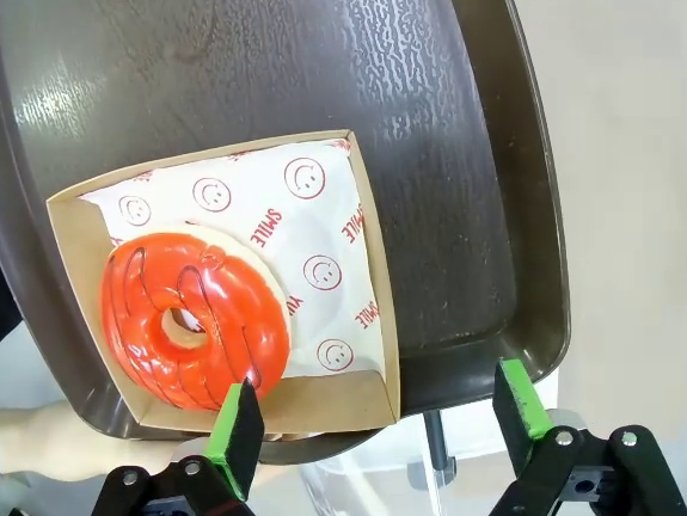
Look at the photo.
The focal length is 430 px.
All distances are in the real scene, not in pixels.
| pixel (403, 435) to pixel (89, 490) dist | 261.7 cm |
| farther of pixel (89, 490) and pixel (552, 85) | pixel (89, 490) |
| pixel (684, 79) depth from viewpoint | 32.6 cm |
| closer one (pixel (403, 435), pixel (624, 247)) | pixel (624, 247) |
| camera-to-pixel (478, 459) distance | 50.8 cm |
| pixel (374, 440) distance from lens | 49.5 cm |
